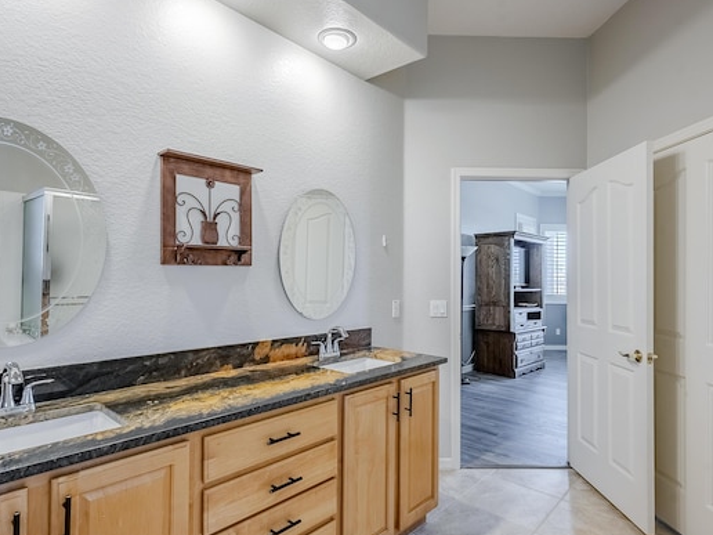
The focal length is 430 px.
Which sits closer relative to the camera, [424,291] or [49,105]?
[49,105]

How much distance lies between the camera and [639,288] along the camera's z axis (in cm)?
230

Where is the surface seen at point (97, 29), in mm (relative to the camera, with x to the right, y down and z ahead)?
(-977, -897, 1692)

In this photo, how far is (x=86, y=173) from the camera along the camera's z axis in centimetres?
166

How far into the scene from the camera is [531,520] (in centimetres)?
240

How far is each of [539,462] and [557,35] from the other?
3139 mm

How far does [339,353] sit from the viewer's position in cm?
250

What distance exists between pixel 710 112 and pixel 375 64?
1772 millimetres

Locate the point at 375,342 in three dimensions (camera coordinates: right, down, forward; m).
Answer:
(0.13, 0.50, 2.87)

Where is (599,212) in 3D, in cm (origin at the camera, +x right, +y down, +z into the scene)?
(154, -35, 271)

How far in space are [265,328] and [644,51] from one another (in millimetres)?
2755

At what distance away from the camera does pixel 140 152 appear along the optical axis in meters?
1.80

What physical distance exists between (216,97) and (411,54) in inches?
44.7

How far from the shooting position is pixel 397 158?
3064 mm

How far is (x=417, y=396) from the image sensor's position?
2.24 m

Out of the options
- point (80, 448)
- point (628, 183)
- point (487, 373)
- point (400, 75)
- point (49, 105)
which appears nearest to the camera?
point (80, 448)

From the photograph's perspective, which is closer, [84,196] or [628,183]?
[84,196]

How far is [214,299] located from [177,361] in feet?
1.06

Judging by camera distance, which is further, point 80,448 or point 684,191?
point 684,191

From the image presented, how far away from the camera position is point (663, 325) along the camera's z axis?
2.39 metres

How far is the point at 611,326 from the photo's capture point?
257 cm

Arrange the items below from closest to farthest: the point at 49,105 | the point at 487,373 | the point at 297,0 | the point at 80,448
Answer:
the point at 80,448 < the point at 49,105 < the point at 297,0 < the point at 487,373

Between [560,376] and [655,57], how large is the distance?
4490 millimetres
